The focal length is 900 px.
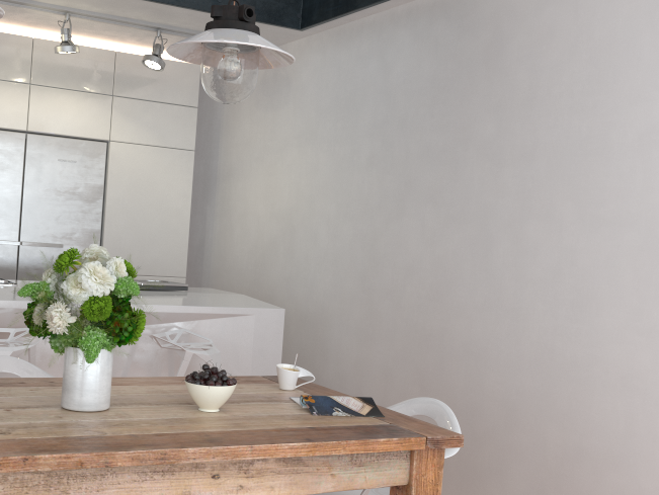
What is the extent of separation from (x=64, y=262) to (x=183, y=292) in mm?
2629

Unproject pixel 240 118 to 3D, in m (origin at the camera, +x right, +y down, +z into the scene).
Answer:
(-0.64, -0.92, 6.37)

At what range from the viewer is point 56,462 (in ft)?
6.14

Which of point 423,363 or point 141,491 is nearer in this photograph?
point 141,491

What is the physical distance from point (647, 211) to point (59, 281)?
2.18 m

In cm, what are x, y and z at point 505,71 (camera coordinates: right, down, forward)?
(78, -78, 407)

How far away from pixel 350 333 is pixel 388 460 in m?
2.62

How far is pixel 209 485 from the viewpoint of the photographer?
212cm

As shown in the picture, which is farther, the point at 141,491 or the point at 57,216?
the point at 57,216

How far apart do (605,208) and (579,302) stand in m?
0.38

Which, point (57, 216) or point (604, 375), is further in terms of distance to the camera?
point (57, 216)

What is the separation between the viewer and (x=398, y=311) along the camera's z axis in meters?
4.64

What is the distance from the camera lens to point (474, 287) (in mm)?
4159

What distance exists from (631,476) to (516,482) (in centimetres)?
60

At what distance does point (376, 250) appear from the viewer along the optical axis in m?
4.84

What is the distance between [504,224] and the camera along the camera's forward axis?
4.02 m

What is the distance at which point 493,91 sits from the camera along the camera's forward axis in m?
4.13

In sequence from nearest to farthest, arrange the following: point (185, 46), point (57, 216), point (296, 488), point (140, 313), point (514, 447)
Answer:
1. point (296, 488)
2. point (140, 313)
3. point (185, 46)
4. point (514, 447)
5. point (57, 216)

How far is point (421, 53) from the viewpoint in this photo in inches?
181

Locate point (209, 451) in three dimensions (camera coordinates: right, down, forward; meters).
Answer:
(-0.28, 0.47, 2.06)

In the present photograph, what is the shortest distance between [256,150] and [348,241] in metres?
1.37

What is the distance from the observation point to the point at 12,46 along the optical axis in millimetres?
5695

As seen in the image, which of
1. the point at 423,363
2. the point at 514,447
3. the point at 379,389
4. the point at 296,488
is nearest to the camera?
the point at 296,488
